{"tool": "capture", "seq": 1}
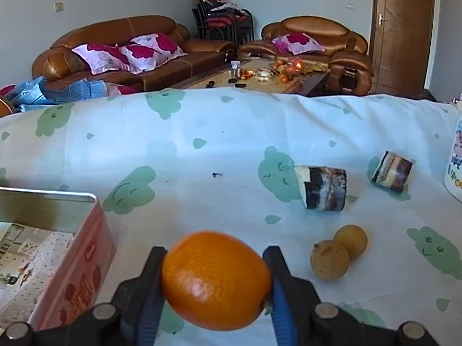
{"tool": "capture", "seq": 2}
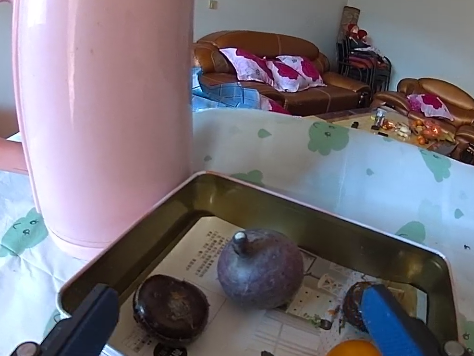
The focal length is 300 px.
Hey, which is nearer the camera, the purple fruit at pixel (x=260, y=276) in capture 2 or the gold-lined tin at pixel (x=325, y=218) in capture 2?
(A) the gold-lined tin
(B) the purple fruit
B
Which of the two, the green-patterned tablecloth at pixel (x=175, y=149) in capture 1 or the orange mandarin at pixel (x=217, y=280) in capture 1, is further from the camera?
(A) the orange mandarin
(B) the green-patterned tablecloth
B
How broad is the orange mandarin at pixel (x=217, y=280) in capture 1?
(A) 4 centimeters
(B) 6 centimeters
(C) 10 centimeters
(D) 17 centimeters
A
